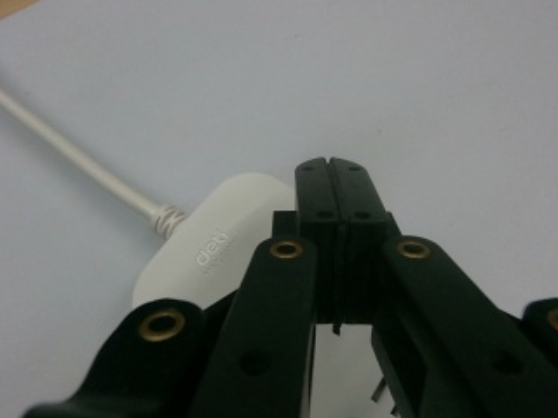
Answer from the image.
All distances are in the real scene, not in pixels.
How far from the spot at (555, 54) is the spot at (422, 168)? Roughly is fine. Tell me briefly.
About 11 centimeters apart.
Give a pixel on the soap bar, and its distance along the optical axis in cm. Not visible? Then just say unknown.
unknown
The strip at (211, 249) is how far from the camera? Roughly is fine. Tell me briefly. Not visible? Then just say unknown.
About 13 centimeters.
